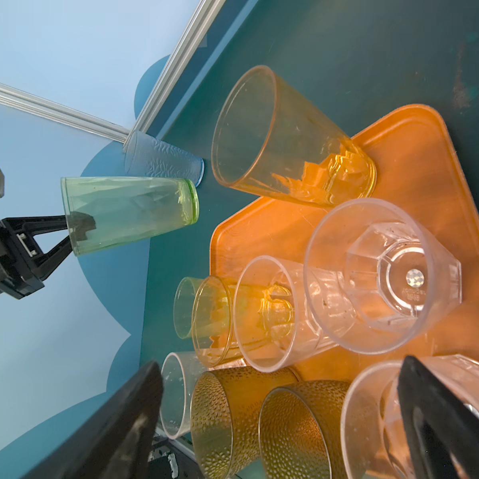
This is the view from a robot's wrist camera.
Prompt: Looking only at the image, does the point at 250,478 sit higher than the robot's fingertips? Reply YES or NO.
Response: NO.

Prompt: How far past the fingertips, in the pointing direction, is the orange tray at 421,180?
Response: 15.6 cm in the pointing direction.

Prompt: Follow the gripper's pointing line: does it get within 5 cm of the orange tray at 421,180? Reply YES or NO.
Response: NO.

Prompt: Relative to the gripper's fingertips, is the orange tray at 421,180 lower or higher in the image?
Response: The orange tray at 421,180 is higher in the image.

